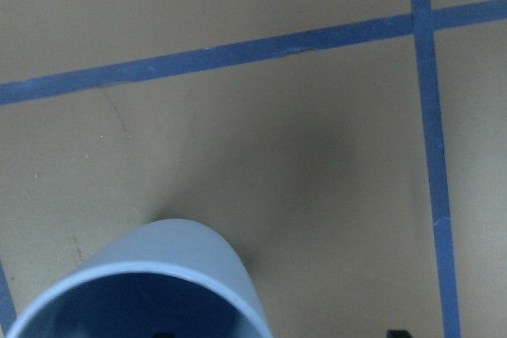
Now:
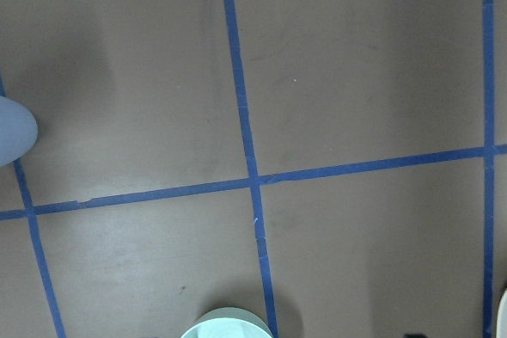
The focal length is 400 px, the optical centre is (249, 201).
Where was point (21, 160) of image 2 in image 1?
out of view
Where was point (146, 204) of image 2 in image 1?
out of view
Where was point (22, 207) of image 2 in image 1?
out of view
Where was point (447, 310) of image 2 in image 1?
out of view
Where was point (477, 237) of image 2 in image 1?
out of view
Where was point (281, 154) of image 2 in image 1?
out of view
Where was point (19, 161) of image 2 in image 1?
out of view
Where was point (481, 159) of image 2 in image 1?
out of view
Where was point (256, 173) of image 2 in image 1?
out of view
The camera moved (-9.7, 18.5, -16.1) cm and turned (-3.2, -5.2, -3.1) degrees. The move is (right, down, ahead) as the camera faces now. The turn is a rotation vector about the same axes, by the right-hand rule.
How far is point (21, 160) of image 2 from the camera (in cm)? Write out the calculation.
In image 1: out of view, so can't triangulate
Depth ≈ 41.8 cm
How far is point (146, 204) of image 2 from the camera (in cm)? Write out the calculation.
In image 1: out of view, so can't triangulate
Depth ≈ 42.3 cm
